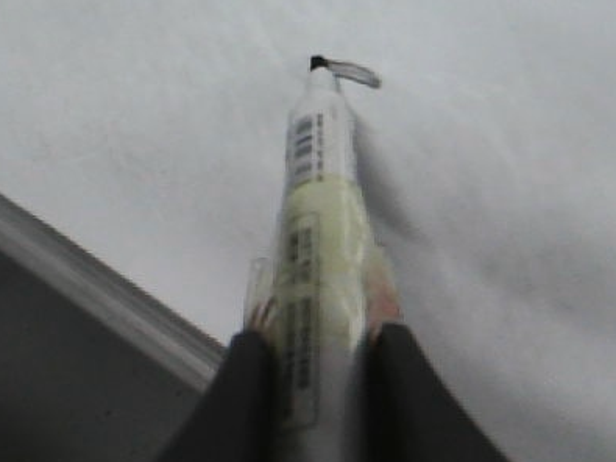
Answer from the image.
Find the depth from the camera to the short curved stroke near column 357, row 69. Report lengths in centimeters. 17.9 centimeters.
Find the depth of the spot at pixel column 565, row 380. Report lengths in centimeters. 17.9 centimeters.
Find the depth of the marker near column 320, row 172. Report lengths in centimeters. 14.1 centimeters.
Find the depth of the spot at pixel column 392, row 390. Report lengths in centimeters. 9.4 centimeters.
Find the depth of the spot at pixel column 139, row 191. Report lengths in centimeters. 23.1 centimeters.
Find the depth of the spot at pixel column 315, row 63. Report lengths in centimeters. 18.2 centimeters.
